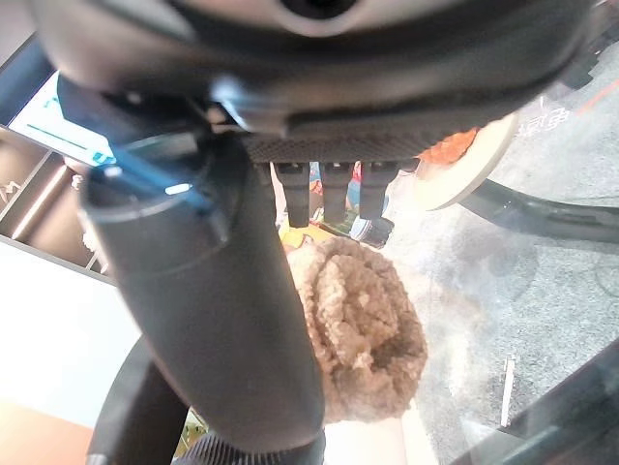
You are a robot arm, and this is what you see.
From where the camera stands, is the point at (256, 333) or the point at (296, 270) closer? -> the point at (256, 333)
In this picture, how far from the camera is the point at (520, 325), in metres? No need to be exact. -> 0.25 metres
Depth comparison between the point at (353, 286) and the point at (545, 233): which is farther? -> the point at (545, 233)
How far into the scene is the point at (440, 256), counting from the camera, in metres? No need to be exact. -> 0.40 metres
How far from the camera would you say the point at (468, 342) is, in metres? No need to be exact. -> 0.29 metres
